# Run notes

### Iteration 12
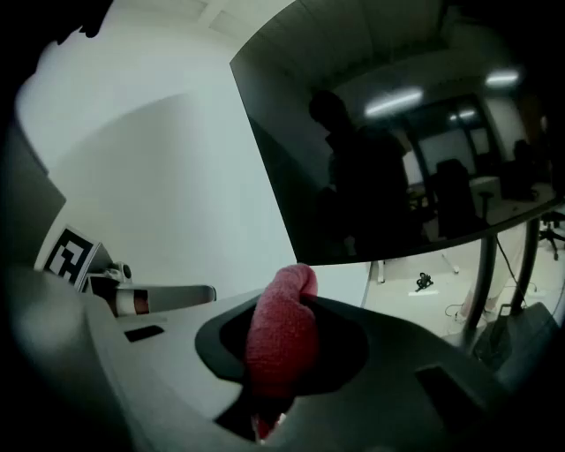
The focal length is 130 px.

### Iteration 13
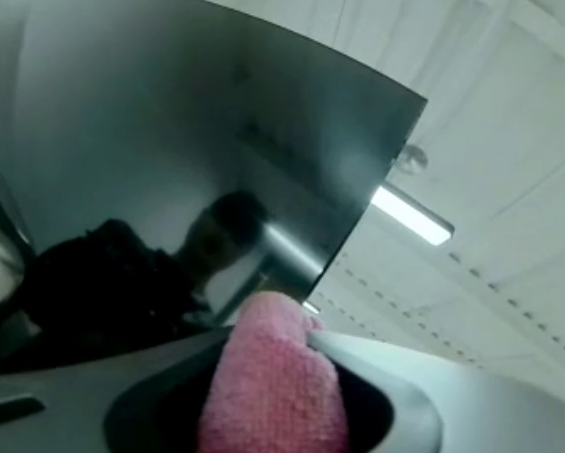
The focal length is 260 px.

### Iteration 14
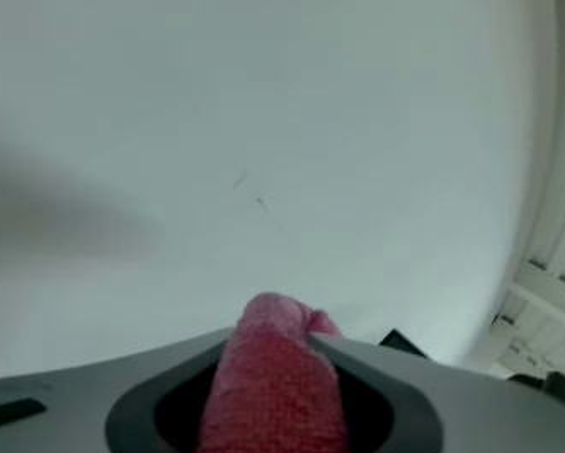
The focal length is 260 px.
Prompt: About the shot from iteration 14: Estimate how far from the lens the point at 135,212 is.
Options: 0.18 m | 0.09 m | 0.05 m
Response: 0.18 m

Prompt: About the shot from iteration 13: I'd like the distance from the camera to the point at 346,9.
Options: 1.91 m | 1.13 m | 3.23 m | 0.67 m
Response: 1.13 m

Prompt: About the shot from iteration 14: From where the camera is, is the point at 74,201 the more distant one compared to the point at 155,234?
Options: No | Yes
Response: No

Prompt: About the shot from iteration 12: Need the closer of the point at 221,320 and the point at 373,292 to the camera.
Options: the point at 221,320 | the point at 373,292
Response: the point at 221,320

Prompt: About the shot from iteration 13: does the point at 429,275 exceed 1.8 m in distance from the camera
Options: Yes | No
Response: Yes

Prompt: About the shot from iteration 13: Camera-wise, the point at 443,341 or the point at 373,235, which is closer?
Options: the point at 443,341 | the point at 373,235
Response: the point at 373,235

